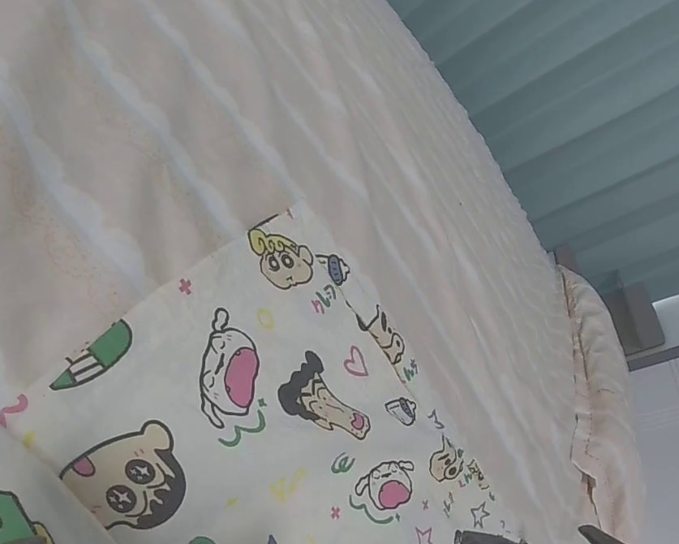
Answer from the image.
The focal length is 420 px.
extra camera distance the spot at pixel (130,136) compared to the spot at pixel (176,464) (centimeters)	6
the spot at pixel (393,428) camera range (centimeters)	27
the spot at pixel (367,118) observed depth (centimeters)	47
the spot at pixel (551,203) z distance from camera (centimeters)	148
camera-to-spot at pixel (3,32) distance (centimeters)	17
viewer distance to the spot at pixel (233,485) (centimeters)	16
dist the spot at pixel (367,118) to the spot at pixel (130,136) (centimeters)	32
